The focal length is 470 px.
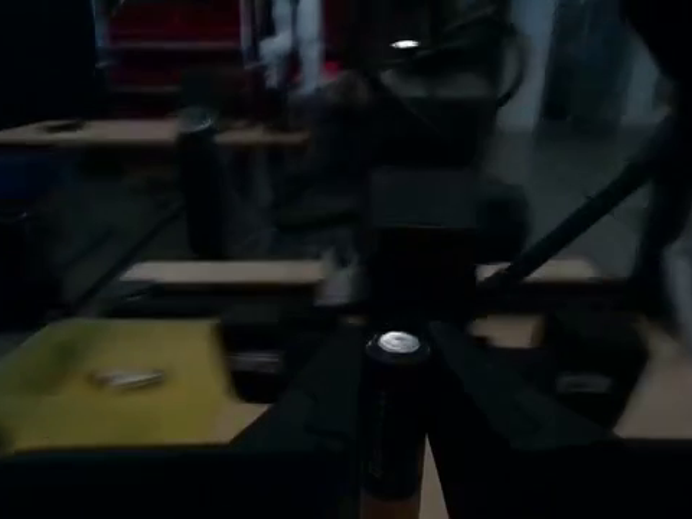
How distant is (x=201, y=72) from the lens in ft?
10.81

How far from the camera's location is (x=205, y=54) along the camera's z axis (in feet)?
11.29

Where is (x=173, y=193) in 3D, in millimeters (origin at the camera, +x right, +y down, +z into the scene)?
(-1341, -510, 3655)

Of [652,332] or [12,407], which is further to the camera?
[652,332]

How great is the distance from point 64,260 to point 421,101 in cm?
305.6

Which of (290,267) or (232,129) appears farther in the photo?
(232,129)

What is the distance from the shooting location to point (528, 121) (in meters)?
5.17

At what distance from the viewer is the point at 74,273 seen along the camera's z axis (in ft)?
8.57

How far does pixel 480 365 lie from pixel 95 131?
10.707ft

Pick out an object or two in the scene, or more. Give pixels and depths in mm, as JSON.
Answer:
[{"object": "battery", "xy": [391, 411], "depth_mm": 88}]

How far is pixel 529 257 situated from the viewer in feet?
2.02

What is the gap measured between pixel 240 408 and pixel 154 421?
0.264 ft

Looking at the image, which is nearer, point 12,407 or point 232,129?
point 12,407

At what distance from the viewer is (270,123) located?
279.2cm

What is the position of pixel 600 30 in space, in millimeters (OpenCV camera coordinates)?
(2554, -2293, 4631)

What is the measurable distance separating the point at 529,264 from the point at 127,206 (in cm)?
355.9

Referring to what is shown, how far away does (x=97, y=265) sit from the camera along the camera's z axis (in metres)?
2.71

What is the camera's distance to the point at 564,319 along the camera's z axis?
19.6 cm
